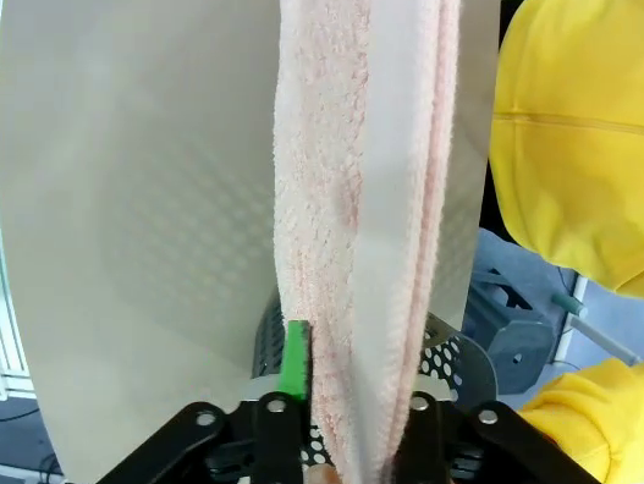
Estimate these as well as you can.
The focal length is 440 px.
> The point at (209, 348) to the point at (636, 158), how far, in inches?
20
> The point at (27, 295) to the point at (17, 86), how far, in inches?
10
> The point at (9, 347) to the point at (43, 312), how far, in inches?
10
